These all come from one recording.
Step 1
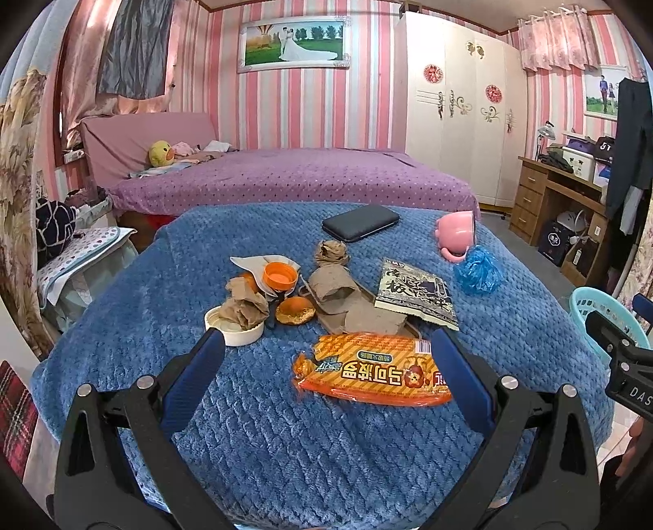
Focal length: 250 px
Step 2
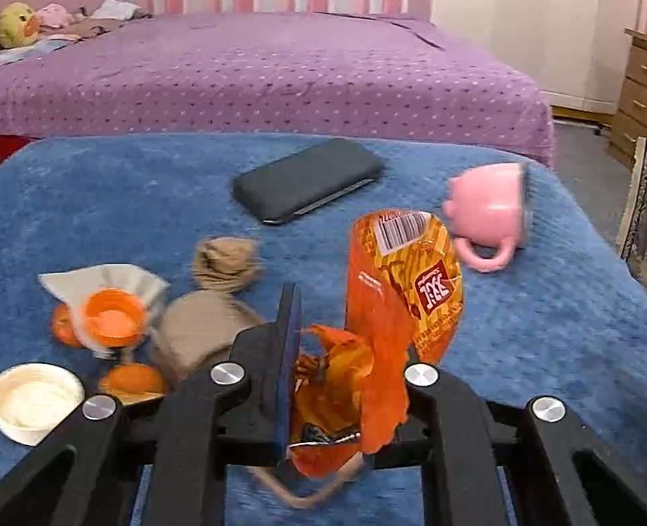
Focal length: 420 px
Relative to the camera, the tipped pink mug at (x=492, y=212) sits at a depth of 33.0 cm.
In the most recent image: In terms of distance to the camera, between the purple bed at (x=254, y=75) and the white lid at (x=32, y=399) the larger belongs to the purple bed.
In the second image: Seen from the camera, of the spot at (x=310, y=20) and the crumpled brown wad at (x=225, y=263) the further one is the spot at (x=310, y=20).
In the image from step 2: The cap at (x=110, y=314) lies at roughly 24.2 cm from the camera.
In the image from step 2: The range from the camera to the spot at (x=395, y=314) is 10.0 cm.
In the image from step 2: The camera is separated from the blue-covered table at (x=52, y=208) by 36.5 cm.
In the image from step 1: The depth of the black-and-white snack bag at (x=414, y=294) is 26.5 cm.
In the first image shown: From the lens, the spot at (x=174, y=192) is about 107.6 cm away.
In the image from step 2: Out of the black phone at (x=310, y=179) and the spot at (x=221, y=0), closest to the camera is the black phone at (x=310, y=179).
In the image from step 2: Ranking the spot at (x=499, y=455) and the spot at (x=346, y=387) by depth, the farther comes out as the spot at (x=346, y=387).
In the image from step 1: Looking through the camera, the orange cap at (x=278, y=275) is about 29.4 cm away.
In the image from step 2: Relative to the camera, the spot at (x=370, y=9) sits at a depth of 248.5 cm.
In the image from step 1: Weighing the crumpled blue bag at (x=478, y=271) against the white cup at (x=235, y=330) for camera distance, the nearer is the white cup.
